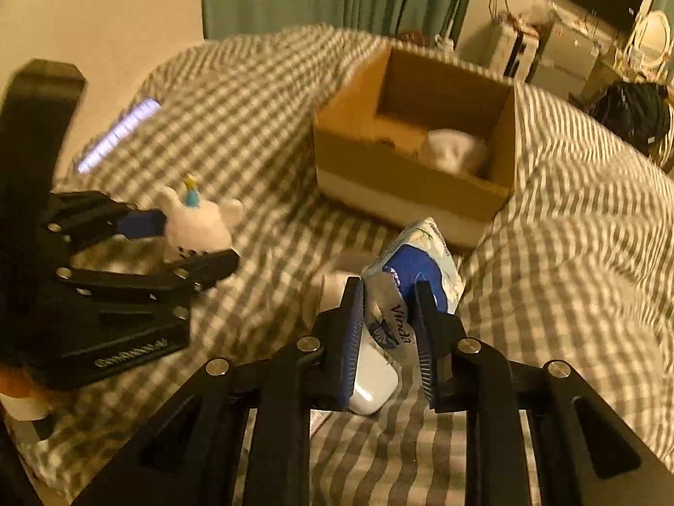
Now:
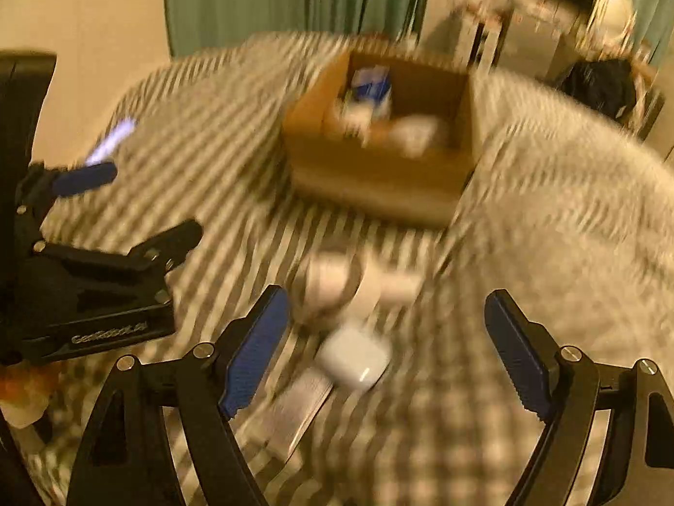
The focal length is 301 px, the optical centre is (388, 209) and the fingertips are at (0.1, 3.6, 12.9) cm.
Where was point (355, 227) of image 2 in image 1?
[377, 240]
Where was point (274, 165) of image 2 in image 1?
[299, 165]
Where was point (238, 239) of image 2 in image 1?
[252, 242]
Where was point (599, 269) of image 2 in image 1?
[621, 310]
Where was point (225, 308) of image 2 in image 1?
[231, 315]
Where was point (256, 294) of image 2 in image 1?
[266, 300]
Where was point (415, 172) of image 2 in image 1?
[447, 187]
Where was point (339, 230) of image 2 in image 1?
[360, 241]
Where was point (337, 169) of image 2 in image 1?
[366, 177]
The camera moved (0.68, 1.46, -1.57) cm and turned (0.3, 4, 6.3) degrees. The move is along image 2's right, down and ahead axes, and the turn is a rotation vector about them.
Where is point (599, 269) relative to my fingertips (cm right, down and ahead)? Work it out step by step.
Same point in image 1: (621, 310)
Lens distortion: too large to triangulate
Estimated depth ≈ 21.1 cm
Right of the camera ≈ 18.4 cm
Down from the camera ≈ 5.2 cm
From the fingertips = (right, down, depth) - fingertips = (18.4, 5.2, 21.1) - (0.1, 3.6, 12.9) = (18.3, 1.6, 8.2) cm
If I closed now, would that point be between the fingertips? no
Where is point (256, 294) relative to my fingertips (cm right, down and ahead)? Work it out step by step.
Same point in image 1: (266, 300)
Lens distortion: significant, but it mostly cancels in the depth
Without the rotation = (266, 300) rotated by (-0.3, -4, -6.3) degrees = (252, 319)
Disparity in y = 319 - 294 = 25 px
Pixels from centre = 319 - 209 = 110 px
Depth = (focal length * move down - pixels from centre * move ahead) / disparity = (301 * 1.46 - 110 * (-1.57)) / 25 = (439.46 - (-172.7)) / 25 = 612.16 / 25 = 24.5 cm
Right of the camera ≈ -11.9 cm
Down from the camera ≈ 7.7 cm
From the fingertips = (right, down, depth) - fingertips = (-11.9, 7.7, 24.5) - (0.1, 3.6, 12.9) = (-12.0, 4.1, 11.6) cm
If I closed now, would that point be between the fingertips? no
